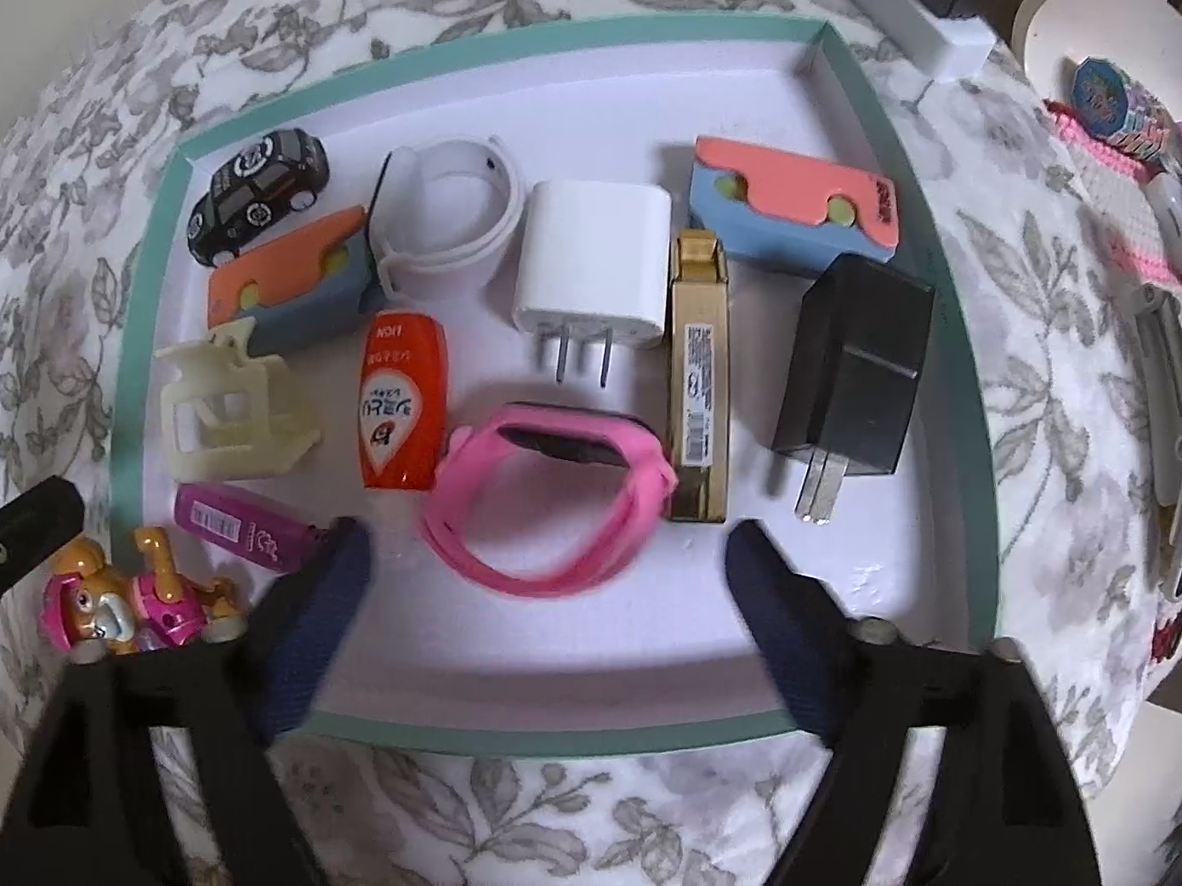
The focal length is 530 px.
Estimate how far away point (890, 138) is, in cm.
13.6
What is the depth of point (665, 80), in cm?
18.3
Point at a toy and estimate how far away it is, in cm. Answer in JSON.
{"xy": [280, 173], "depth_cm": 17.4}
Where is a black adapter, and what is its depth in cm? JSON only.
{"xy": [856, 366], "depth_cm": 11.0}
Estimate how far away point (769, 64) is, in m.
0.175
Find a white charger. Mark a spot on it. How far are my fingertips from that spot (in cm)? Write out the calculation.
Where the fingertips would meet: pixel (547, 523), depth ~ 12.9 cm
White charger: pixel (597, 239), depth ~ 14.0 cm
Forward = object depth - fingertip depth = 14.0 - 12.9 = 1.1 cm
Right of the fingertips ~ 1.4 cm
Down from the fingertips ~ -7.5 cm
Straight-line distance = sqrt(forward**2 + right**2 + down**2) = sqrt(1.1**2 + 1.4**2 + (-7.5)**2) = 7.7 cm
